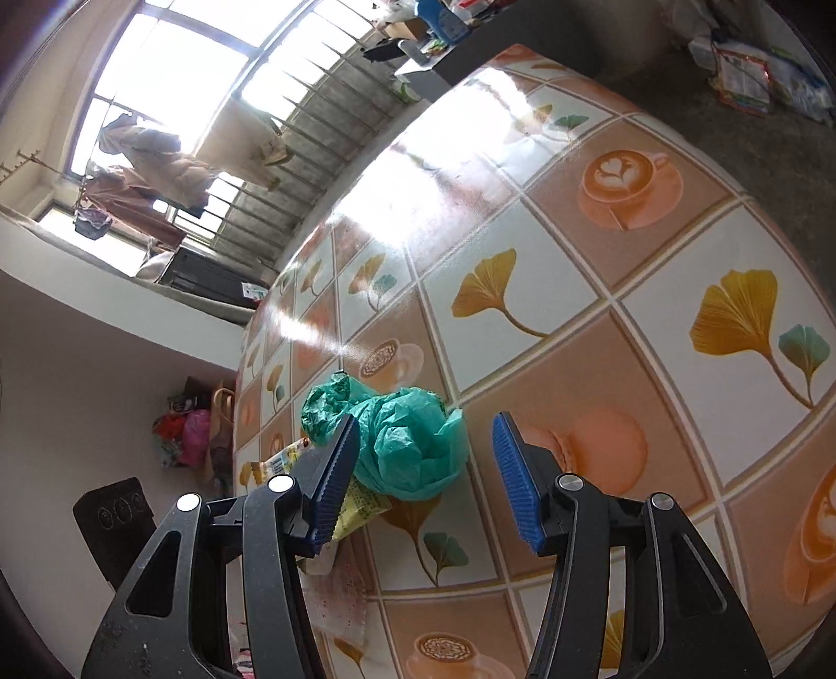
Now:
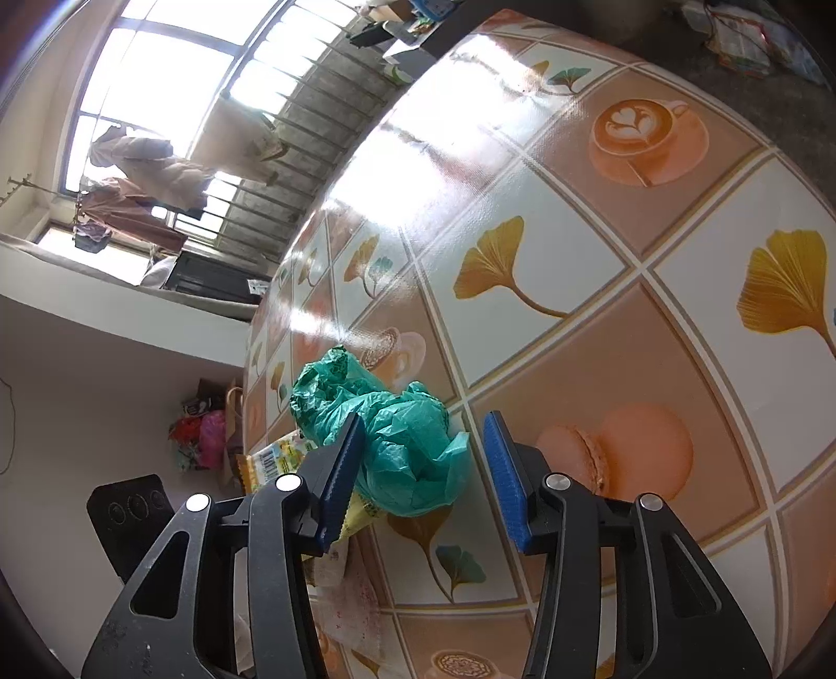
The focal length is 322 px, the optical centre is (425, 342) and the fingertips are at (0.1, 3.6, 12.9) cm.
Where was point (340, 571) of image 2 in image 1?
[330, 560]
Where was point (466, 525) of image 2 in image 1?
[452, 512]
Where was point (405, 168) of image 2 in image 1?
[413, 192]
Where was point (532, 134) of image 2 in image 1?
[530, 175]
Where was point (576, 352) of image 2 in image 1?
[552, 366]
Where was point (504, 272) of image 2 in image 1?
[497, 297]
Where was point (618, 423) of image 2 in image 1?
[585, 426]
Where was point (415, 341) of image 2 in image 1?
[414, 352]
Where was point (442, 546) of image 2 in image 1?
[430, 532]
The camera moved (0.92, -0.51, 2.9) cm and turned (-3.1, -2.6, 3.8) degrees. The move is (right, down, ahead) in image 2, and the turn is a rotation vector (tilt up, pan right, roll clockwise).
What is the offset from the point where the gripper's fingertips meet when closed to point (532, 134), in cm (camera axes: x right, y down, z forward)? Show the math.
Match in image 1: (530, 175)
Lens distortion: too large to triangulate
Estimated depth ≈ 17.7 cm
Right of the camera ≈ 7.3 cm
Down from the camera ≈ -14.2 cm
From the fingertips = (right, down, depth) - fingertips = (7.3, -14.2, 17.7) - (0.1, 3.6, 12.9) = (7.2, -17.8, 4.8) cm
Would the fingertips close on that exact spot? no
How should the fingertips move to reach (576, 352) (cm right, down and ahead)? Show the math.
Match in image 1: (552, 366)
Lens distortion: small
Corrected for the turn = (552, 366) rotated by (3.1, 2.6, -3.8) degrees = (570, 340)
Disparity in y = 340 - 352 = -12 px
Pixels from centre = 340 - 342 = -2 px
Depth = (focal length * move down - pixels from centre * move ahead) / disparity = (322 * (-0.51) - (-2) * 2.9) / (-12) = (-164.22 - (-5.8)) / (-12) = -158.42 / (-12) = 13.2 cm
Right of the camera ≈ 6.7 cm
Down from the camera ≈ 0.5 cm
From the fingertips = (right, down, depth) - fingertips = (6.7, 0.5, 13.2) - (0.1, 3.6, 12.9) = (6.6, -3.1, 0.3) cm
Would the fingertips close on that exact spot? no
